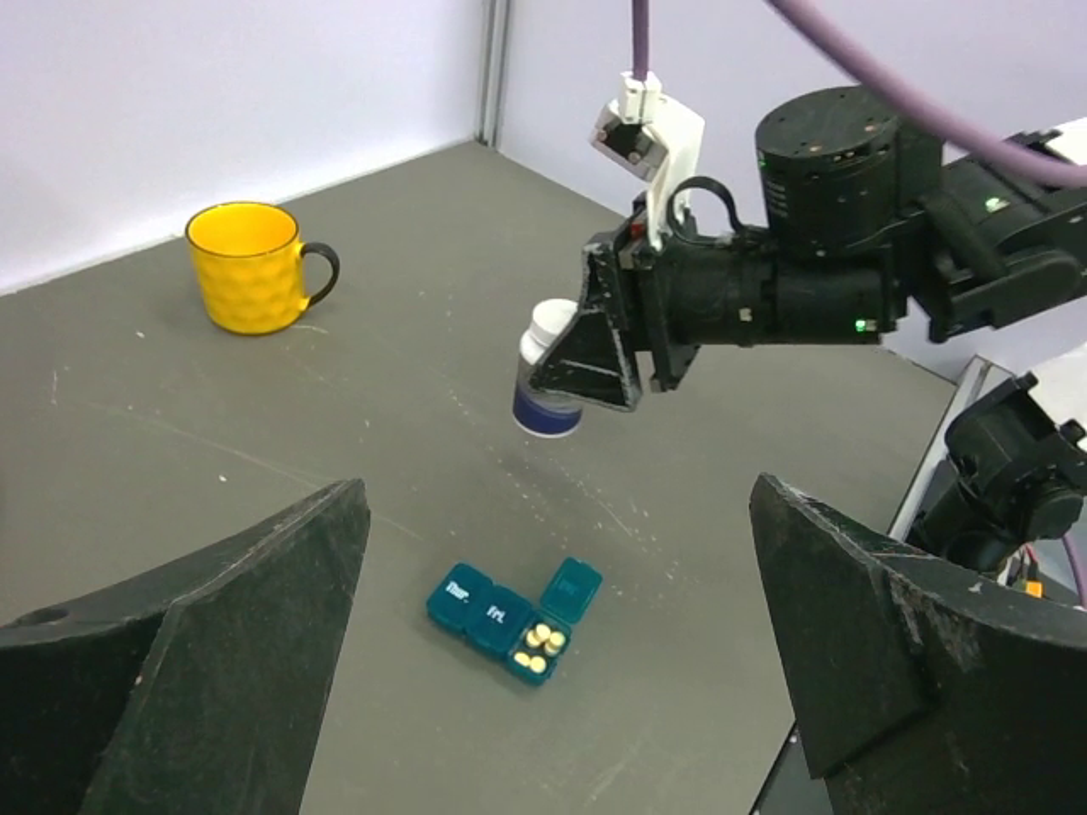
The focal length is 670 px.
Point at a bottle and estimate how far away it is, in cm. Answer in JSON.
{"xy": [546, 415], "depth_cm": 44.9}
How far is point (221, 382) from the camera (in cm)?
54.3
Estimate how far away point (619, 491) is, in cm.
52.7
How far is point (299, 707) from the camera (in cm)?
11.2
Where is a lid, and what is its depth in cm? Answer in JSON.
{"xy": [571, 590], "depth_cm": 42.9}
